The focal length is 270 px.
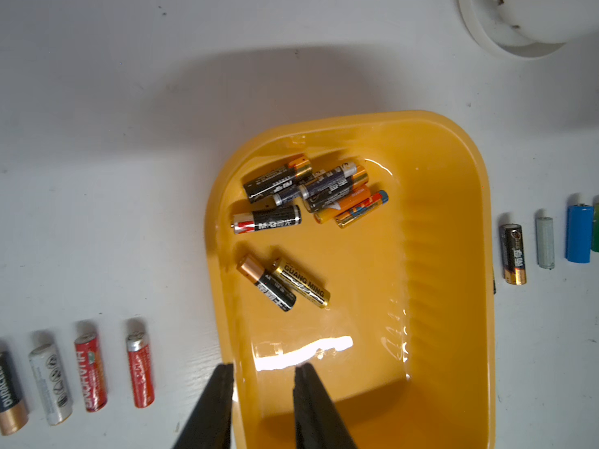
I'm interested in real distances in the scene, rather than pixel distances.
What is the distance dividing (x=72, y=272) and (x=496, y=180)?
0.34 metres

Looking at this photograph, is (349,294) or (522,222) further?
(522,222)

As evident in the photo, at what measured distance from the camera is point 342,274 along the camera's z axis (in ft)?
0.73

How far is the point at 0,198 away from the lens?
0.496 ft

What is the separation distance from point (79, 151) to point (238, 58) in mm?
121

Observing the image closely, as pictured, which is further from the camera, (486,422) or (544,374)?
(544,374)

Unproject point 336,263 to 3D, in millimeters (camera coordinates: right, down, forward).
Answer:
(27, 29, 220)

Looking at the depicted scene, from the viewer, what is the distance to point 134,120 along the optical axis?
0.555 ft

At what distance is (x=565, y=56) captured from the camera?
260mm

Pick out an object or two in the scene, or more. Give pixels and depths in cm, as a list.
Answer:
- box floor [359,306]: 23.0 cm

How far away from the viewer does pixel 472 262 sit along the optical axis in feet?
0.61

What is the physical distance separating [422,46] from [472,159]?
4.27 inches

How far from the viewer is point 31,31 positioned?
0.15m

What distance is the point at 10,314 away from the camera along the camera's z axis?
0.523 ft

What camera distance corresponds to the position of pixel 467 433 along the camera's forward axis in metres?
0.20

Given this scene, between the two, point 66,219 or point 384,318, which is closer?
point 66,219

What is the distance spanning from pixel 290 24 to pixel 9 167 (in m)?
0.21

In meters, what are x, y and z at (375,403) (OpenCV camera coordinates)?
(0.062, 0.143, 0.245)
